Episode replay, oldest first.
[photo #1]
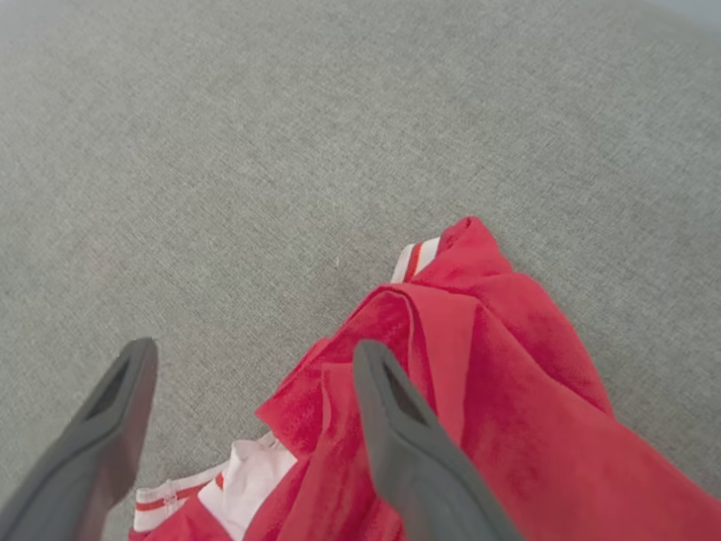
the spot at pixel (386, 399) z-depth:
0.092 meters
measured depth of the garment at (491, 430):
0.150 meters
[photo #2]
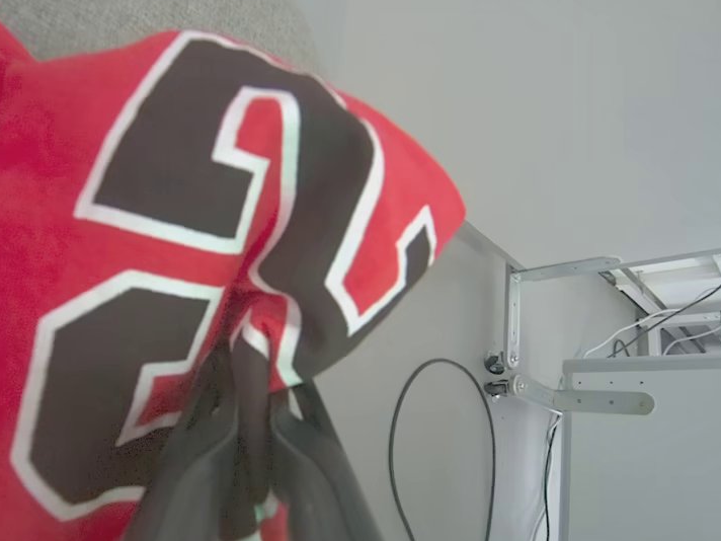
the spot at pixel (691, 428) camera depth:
0.896 meters
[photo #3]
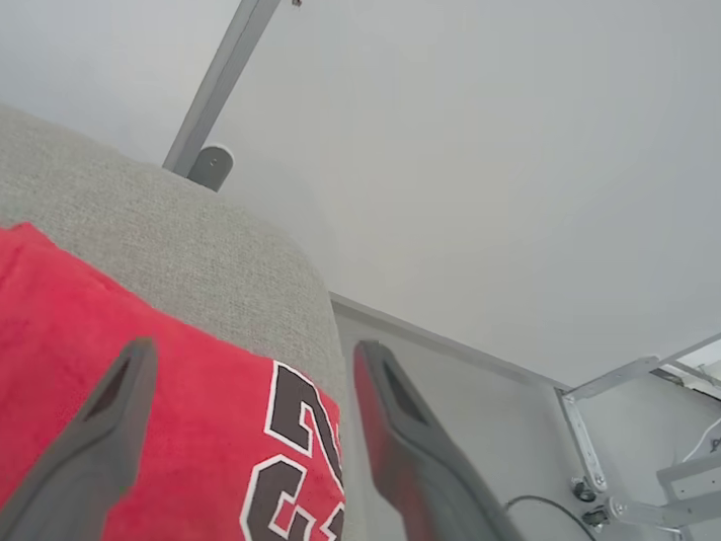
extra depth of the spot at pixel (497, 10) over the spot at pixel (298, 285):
0.176 meters
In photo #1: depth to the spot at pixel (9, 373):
0.232 meters
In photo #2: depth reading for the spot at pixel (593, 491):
0.917 meters
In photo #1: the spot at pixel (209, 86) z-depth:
0.279 meters
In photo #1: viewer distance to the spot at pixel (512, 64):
0.266 meters
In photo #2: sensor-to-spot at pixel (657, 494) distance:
0.872 meters
